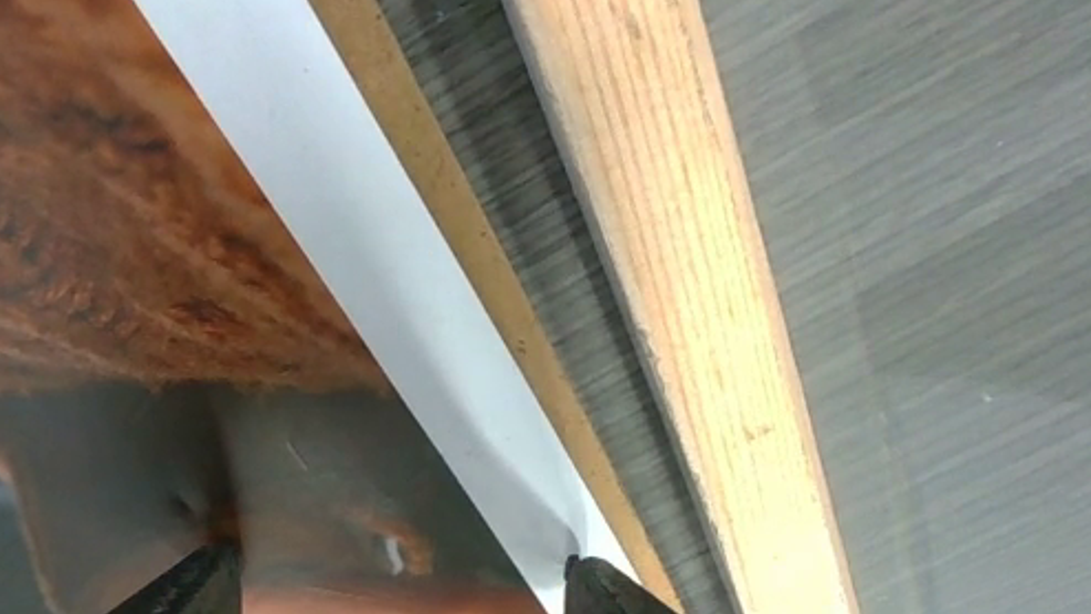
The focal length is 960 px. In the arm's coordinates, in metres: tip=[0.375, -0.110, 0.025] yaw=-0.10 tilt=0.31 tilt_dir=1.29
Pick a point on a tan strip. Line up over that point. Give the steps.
Tan strip: at (358, 25)
Going straight down, the gripper lands at: (398, 555)
Gap right in the picture: about -0.005 m
Gap up in the picture: about 0.078 m
Picture right, in the arm's axes = (cos(yaw), sin(yaw)) = (cos(-0.10), sin(-0.10)) = (0.995, -0.100)
Picture up, in the arm's axes = (-sin(yaw), cos(yaw)) = (0.100, 0.995)
Move = gap right * picture right + gap up * picture up = -0.005 * (0.995, -0.100) + 0.078 * (0.100, 0.995) = (0.003, 0.078) m
Target = tip + move = (0.375, -0.110) + (0.003, 0.078) = (0.378, -0.032) m
Distance to move = sqrt(0.003^2 + 0.078^2) = 0.078 m
Lined up to begin with (within 0.02 m)? 0.078 >= 0.02, so no
